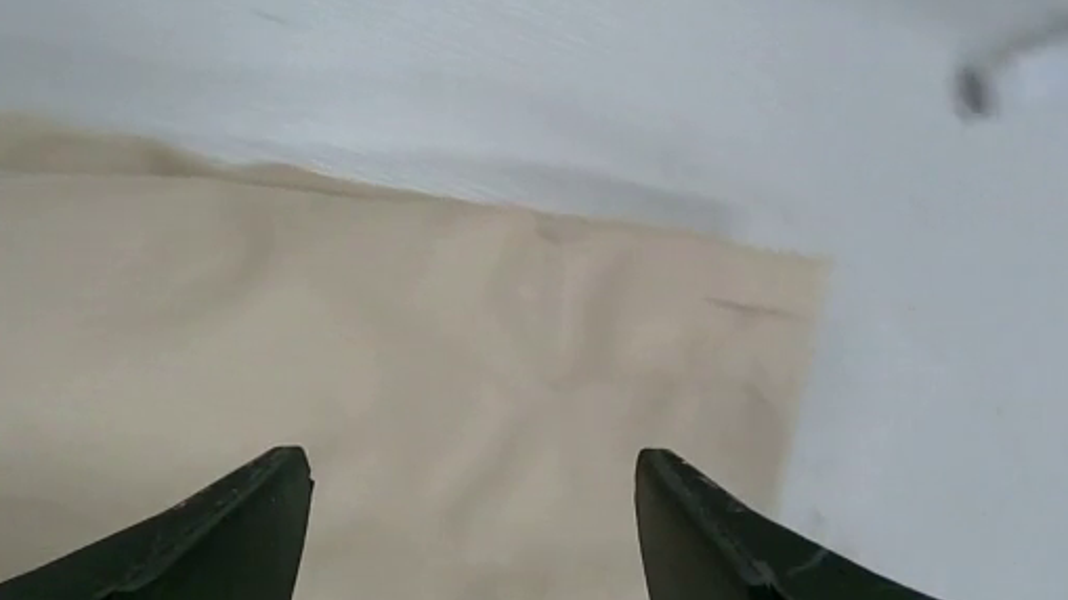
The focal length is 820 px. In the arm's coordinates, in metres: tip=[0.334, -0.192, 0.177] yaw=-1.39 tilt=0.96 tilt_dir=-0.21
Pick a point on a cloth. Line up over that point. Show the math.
Cloth: pixel (87, 322)
Spot straight below the gripper: (286, 411)
Offset right in the picture ~ -0.061 m
Offset up in the picture ~ 0.032 m
Picture right, in the arm's axes = (cos(yaw), sin(yaw)) = (cos(-1.39), sin(-1.39)) = (0.180, -0.984)
Picture up, in the arm's axes = (-sin(yaw), cos(yaw)) = (0.984, 0.180)
Move = offset right * picture right + offset up * picture up = -0.061 * (0.180, -0.984) + 0.032 * (0.984, 0.180) = (0.021, 0.066) m
New position = tip + move = (0.334, -0.192) + (0.021, 0.066) = (0.355, -0.126) m
Distance to move = sqrt(0.021**2 + 0.066**2) = 0.069 m
Already lined up (within 0.02 m)? 0.069 >= 0.02, so no
